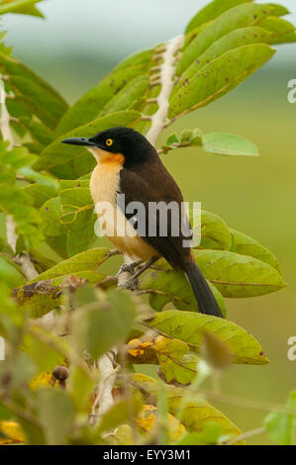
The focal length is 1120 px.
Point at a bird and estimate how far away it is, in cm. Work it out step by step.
Position in the image: (145, 190)
Edge pixels: (99, 133), (210, 315)
Apparent span = sqrt((210 - 99)^2 + (315 - 133)^2) = 213 px
Real span: about 20.8 cm
Distance from the camera = focal length * real span / apparent span = 1120 * 20.8 / 213 = 109.4 cm
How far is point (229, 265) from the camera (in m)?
0.86
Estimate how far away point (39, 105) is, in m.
1.07
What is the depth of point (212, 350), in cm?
52.7
